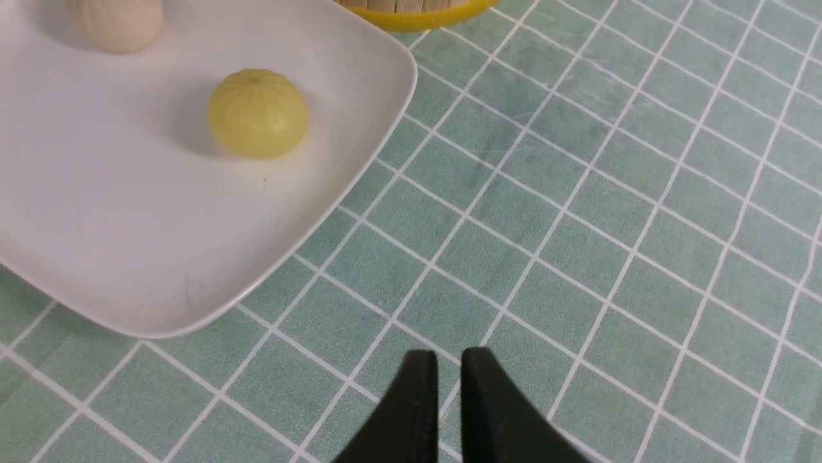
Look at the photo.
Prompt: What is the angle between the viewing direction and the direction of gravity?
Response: 28°

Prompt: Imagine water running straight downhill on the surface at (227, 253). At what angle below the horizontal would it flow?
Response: 1°

